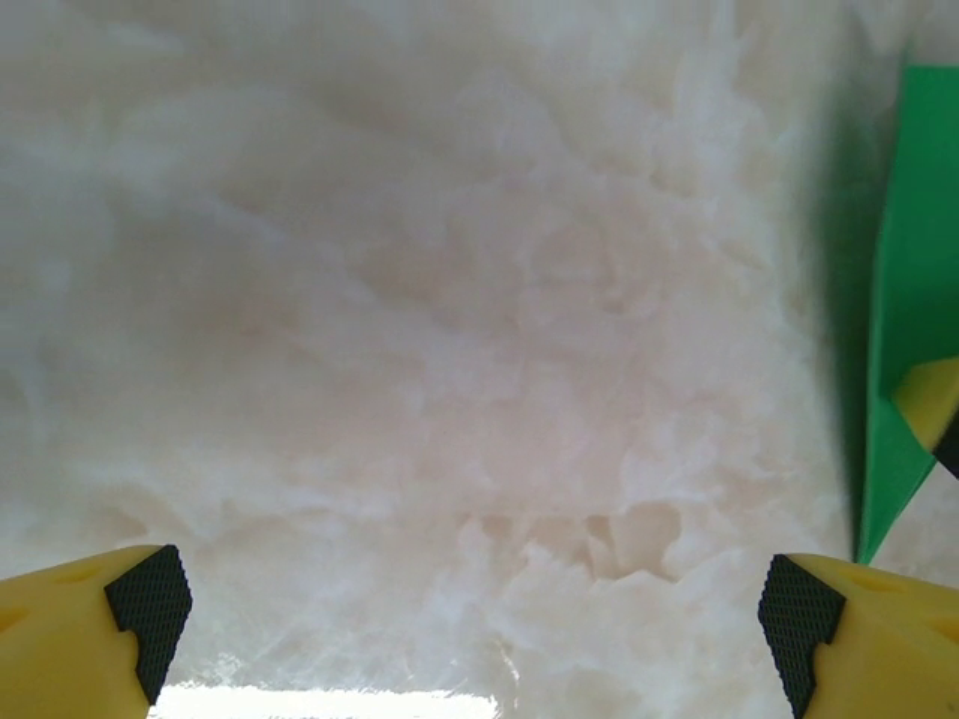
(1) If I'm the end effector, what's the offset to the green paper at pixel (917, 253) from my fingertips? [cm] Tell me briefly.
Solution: Estimate: 17.5 centimetres right, 1.0 centimetres up and 15.9 centimetres forward.
